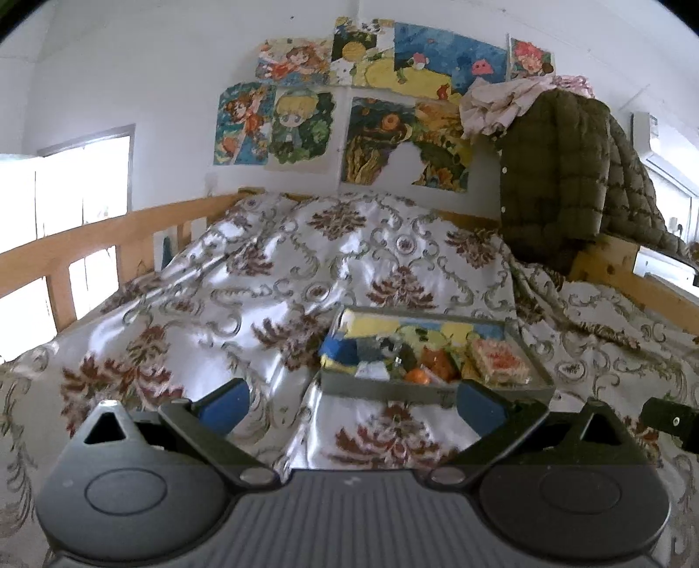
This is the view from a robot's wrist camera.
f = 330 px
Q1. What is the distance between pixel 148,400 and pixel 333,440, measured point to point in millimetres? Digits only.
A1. 213

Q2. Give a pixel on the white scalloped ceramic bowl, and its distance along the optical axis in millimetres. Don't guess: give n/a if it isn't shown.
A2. n/a

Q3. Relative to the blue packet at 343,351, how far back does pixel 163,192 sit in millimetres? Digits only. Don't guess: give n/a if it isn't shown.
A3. 737

